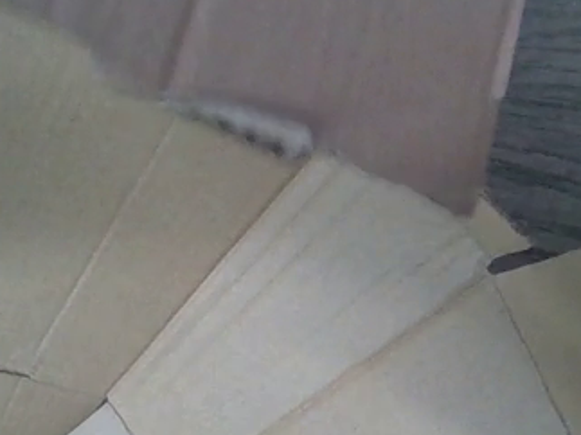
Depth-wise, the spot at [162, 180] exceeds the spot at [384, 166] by 0.075m.
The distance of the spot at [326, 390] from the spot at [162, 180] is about 0.073m.
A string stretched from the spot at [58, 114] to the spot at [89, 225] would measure 0.039m.
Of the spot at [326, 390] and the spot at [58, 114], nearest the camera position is the spot at [58, 114].
